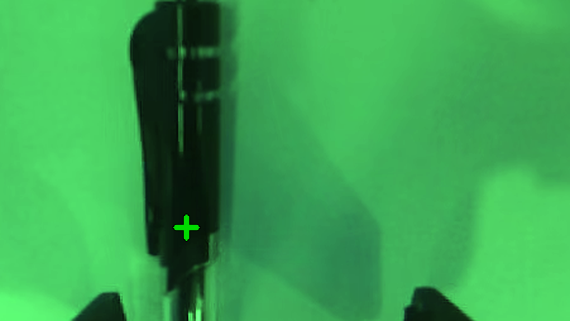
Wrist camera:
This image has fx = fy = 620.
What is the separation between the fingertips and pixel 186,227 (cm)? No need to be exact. 2
